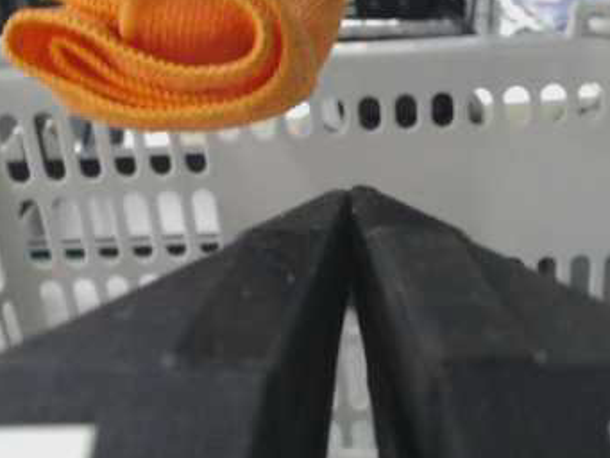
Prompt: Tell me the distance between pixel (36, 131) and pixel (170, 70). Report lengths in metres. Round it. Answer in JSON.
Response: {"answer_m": 0.23}

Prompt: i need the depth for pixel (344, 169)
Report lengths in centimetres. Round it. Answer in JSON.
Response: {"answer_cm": 43}

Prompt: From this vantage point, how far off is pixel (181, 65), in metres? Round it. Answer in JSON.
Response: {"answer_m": 0.22}

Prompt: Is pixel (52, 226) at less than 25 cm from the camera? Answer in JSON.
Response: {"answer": false}

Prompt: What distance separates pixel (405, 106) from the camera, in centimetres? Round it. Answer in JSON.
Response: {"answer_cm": 42}

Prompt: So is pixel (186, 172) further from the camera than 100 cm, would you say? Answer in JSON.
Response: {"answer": false}

